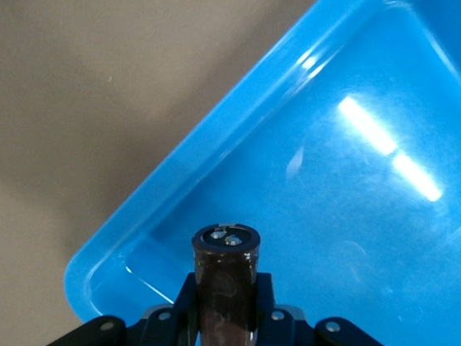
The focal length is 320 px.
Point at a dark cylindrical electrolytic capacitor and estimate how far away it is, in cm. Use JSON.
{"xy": [226, 248], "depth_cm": 13.3}
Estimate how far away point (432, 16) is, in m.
0.144
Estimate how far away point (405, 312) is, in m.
0.213
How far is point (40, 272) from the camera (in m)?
0.202
